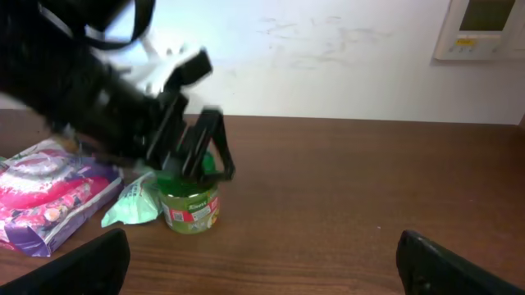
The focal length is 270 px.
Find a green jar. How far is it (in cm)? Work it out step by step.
Location: (189, 199)
Edges: (161, 202), (218, 202)
Span in the image = 218 − 161 = 57 px
Physical span ≈ 6.5 cm
Distance = focal length × physical span / span in the image = 270 × 6.5 / 57 = 30.8 cm
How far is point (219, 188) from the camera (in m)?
0.40
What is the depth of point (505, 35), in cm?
50.9
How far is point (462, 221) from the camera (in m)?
0.34
